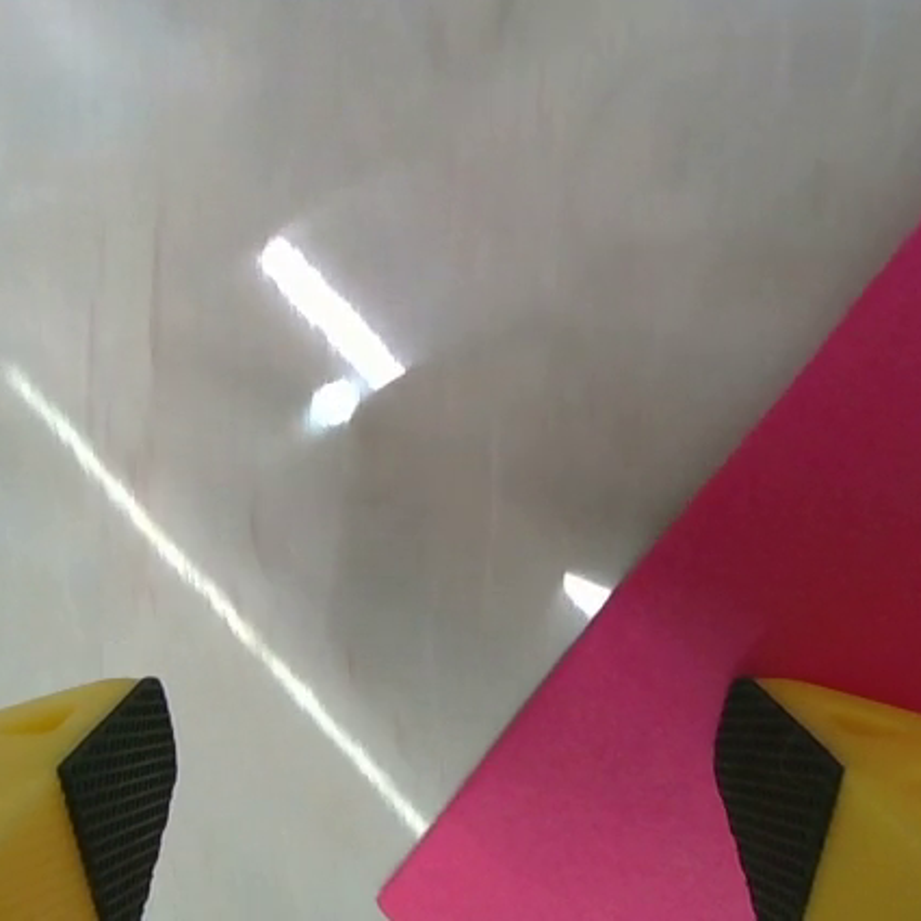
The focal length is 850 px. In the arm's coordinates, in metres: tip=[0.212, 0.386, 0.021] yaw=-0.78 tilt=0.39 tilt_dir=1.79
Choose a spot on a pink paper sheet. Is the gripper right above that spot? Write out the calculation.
Pink paper sheet: at (915, 540)
Going straight down, the gripper lands at: (479, 670)
Error right in the image: about 0.044 m
Error up in the image: about 0.024 m
Image right, in the arm's axes = (cos(yaw), sin(yaw)) = (cos(-0.78), sin(-0.78)) = (0.711, -0.703)
Image up, in the arm's axes = (-sin(yaw), cos(yaw)) = (0.703, 0.711)
Move = error right * image right + error up * image up = 0.044 * (0.711, -0.703) + 0.024 * (0.703, 0.711) = (0.048, -0.014) m
Target = tip + move = (0.212, 0.386) + (0.048, -0.014) = (0.260, 0.372) m
Distance to move = sqrt(0.048^2 + (-0.014)^2) = 0.050 m
Lined up (within 0.02 m)? 0.050 >= 0.02, so no
